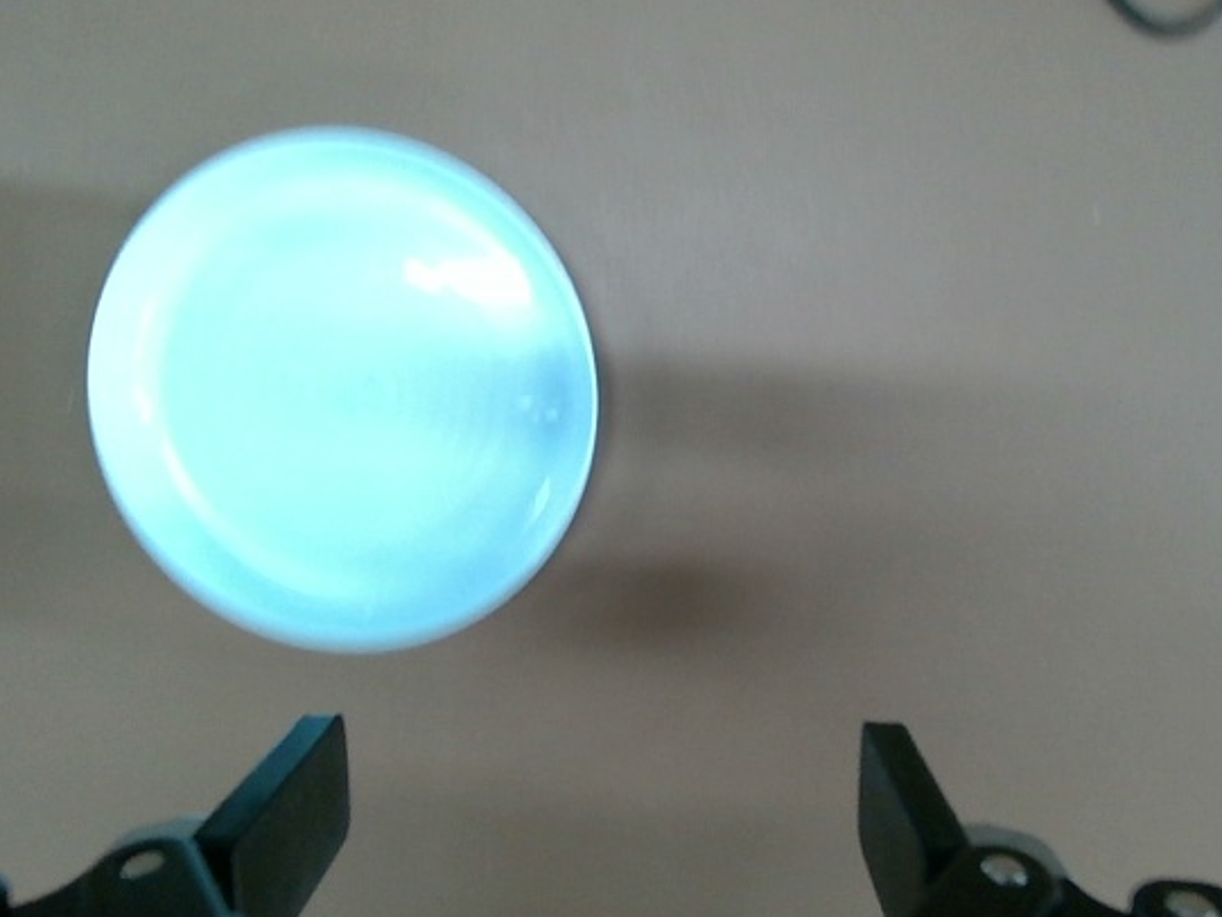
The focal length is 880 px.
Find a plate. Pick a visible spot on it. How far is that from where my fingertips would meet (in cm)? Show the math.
Where the fingertips would meet: pixel (612, 744), depth ≈ 16.4 cm
Plate: pixel (344, 382), depth ≈ 33.2 cm
Forward = object depth − fingertip depth = 33.2 − 16.4 = 16.8 cm
Right of the fingertips ≈ -11.3 cm
Down from the fingertips ≈ -7.6 cm
Total distance = √(forward² + right² + down²) = √(16.8² + (-11.3)² + (-7.6)²) = 21.6 cm
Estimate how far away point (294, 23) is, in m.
0.32
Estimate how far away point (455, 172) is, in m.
0.32
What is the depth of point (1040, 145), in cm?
31.9
